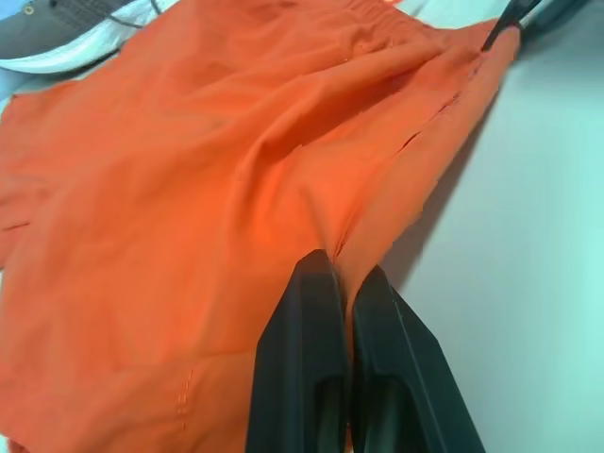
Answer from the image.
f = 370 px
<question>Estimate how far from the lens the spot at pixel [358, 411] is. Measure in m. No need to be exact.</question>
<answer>0.06 m</answer>
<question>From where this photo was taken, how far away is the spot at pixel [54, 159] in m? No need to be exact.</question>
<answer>0.26 m</answer>
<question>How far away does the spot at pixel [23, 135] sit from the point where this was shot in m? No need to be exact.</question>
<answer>0.32 m</answer>
